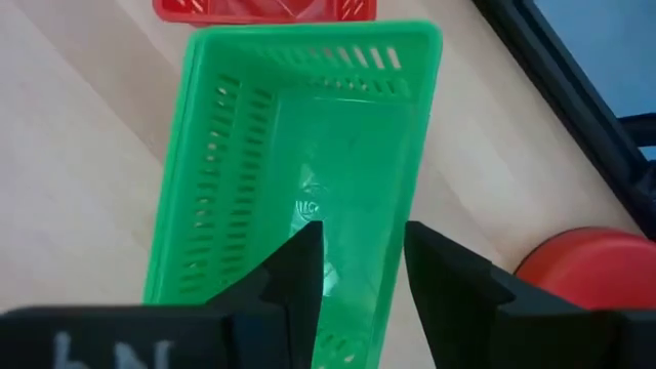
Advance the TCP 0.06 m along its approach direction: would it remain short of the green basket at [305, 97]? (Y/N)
Y
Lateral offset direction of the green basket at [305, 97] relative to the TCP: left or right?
Left
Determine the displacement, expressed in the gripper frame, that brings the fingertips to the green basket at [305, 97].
Left: 0.024 m, up: 0.035 m, forward: 0.105 m
